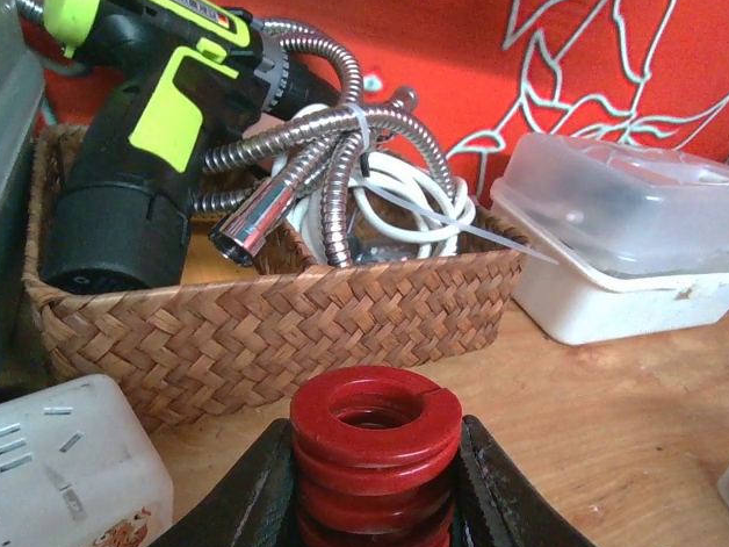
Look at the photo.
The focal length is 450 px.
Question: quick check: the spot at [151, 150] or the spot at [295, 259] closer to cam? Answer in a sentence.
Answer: Between the spot at [151, 150] and the spot at [295, 259], the one that comes first in depth is the spot at [151, 150].

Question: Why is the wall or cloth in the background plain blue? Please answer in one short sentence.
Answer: The background is not plain blue; it is red with pale line patterns.

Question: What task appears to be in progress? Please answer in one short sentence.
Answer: The gripper appears to be holding or grasping a red, ringed object.

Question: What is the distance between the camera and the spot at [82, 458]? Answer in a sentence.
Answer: In camera coordinates, the spot at [82, 458] has a depth of 141 mm.

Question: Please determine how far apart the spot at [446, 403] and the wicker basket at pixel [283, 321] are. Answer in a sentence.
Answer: The spot at [446, 403] and the wicker basket at pixel [283, 321] are 136 mm apart.

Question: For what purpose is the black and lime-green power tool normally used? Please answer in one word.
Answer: Drilling

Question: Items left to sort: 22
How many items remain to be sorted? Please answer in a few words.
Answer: 22 items

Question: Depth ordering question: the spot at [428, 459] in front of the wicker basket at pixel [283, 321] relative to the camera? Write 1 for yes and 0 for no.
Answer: 1

